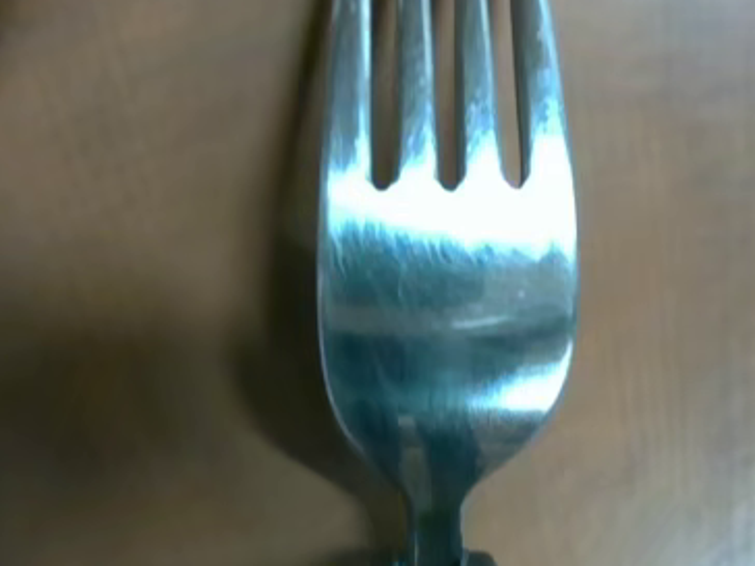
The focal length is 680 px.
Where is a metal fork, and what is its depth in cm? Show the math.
Position in the image: (446, 264)
Edges: (320, 336), (573, 336)
Size in pixels = 573 − 320 = 253 px
Real size ≈ 3.0 cm
Distance = focal length × real size / size in pixels = 680 × 3.0 / 253 = 8.1 cm
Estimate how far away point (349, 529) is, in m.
0.099
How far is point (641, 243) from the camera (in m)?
0.088
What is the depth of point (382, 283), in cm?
7.7
